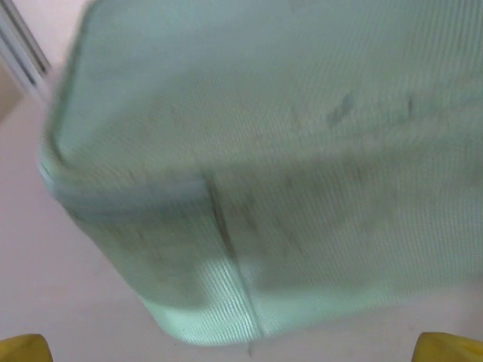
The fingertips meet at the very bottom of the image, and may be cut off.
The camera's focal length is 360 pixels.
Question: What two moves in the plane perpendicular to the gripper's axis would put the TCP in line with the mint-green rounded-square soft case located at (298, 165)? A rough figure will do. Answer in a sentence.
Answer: To center the mint-green rounded-square soft case located at (298, 165) on the tool axis, the gripper moves 17mm to the right and 45mm up.

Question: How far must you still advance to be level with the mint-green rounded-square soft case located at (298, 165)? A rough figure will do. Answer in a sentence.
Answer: The along-axis distance from the fingertips to the mint-green rounded-square soft case located at (298, 165) works out to 18mm.

